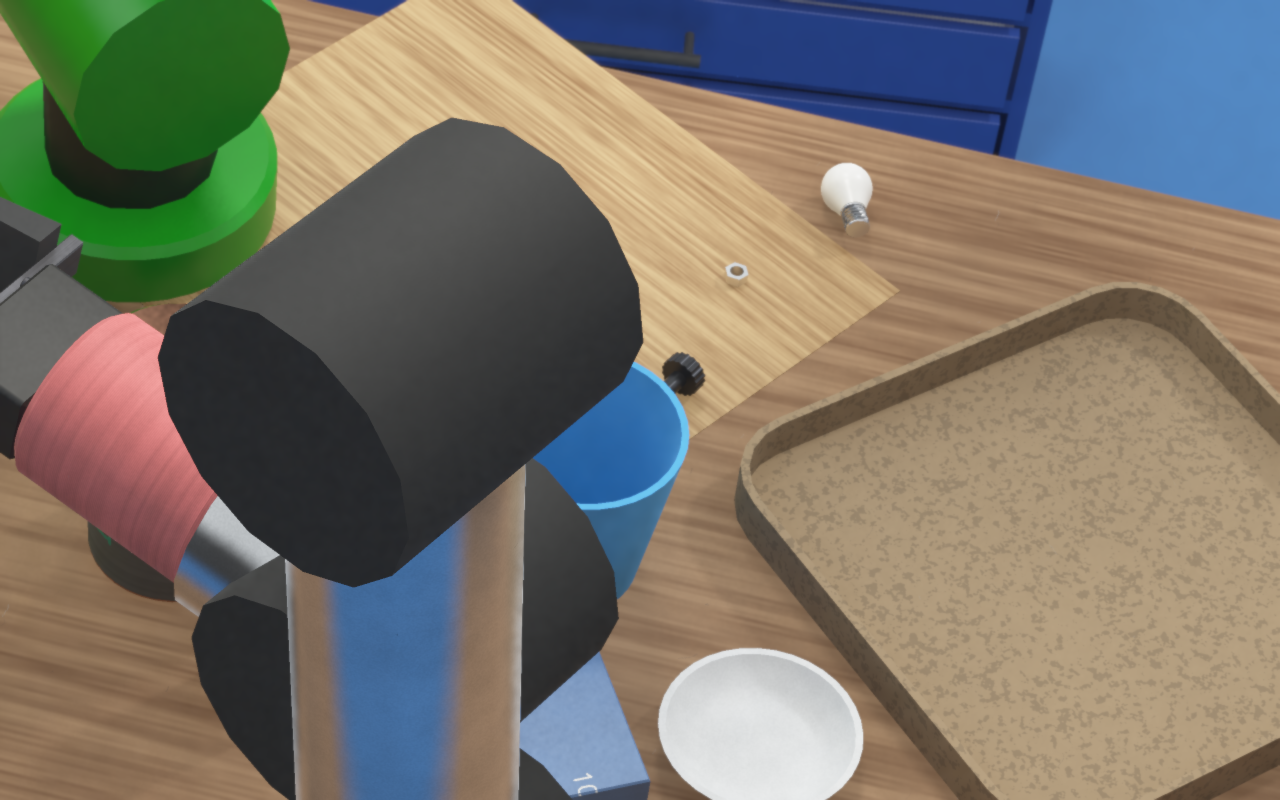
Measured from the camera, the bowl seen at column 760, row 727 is 5.0ft away.
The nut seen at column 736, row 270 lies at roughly 5.6ft from the camera.
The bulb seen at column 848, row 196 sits 5.6ft from the camera.
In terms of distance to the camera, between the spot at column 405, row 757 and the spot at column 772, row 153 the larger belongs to the spot at column 772, row 153.
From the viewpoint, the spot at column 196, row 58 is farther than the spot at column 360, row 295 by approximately 1.7ft.
